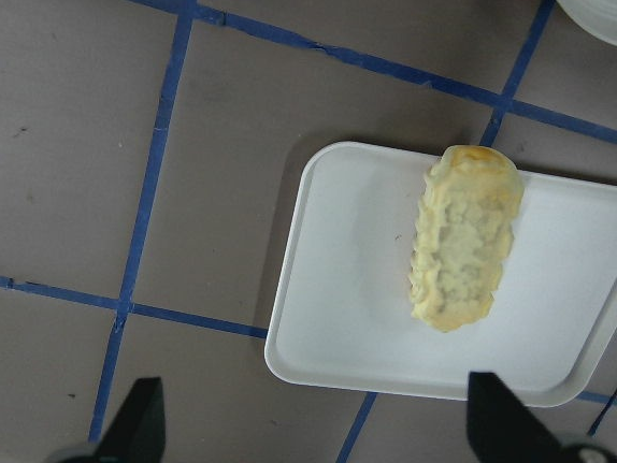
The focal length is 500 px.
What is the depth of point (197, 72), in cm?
34.4
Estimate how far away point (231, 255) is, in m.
0.397
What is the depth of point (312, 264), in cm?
40.4
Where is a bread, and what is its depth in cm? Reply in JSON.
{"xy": [470, 200], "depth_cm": 33.9}
